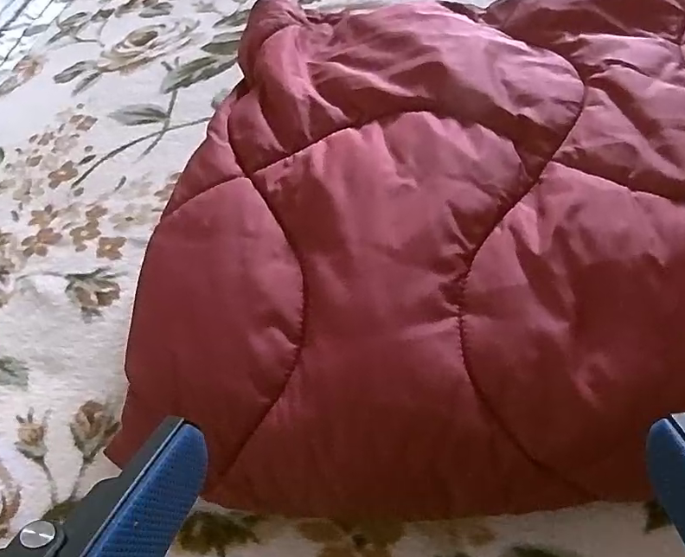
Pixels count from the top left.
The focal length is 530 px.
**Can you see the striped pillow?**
No

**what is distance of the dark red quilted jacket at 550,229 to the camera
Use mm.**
It's 220 millimetres away.

